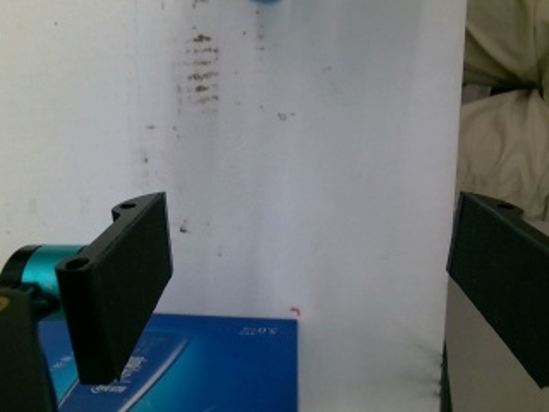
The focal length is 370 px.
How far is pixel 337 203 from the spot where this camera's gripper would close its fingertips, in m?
0.245

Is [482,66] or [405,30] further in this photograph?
[482,66]

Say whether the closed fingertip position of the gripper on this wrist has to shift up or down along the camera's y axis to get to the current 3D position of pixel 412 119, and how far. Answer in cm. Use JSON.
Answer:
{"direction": "up", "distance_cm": 8.7}

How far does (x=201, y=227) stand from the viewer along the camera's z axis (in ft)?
1.195

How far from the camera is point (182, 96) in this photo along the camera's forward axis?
35.2cm

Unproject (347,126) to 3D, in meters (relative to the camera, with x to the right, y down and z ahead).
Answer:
(0.068, -0.074, 0.345)

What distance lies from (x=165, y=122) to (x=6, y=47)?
17.1 cm

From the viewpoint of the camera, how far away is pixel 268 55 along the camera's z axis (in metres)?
0.343

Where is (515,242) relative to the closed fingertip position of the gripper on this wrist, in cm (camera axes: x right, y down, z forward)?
(4.2, 0.1, -3.3)

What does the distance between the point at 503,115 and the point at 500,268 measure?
45.8 cm

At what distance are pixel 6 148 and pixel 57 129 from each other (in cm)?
5.7

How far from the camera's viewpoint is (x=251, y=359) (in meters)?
0.292

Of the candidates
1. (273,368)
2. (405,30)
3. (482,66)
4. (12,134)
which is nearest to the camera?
(273,368)

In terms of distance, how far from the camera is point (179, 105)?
0.353 meters

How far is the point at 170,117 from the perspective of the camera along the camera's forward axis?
355 millimetres

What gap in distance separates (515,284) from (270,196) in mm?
283

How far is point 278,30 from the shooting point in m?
0.340

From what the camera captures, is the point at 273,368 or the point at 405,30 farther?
the point at 405,30

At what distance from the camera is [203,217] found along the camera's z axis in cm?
36.3

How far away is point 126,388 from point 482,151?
449 mm

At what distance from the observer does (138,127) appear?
1.173 feet

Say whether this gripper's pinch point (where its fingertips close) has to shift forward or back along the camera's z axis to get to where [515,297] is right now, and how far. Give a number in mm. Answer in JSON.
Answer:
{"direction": "back", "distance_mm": 33}

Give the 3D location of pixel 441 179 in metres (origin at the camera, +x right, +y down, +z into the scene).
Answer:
(0.156, -0.025, 0.345)

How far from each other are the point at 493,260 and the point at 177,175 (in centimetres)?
31.1

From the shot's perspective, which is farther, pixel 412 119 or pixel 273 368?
pixel 412 119

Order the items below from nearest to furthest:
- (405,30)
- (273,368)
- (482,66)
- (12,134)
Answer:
(273,368) < (405,30) < (12,134) < (482,66)

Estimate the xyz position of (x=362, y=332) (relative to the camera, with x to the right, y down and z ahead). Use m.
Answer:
(0.087, 0.124, 0.366)
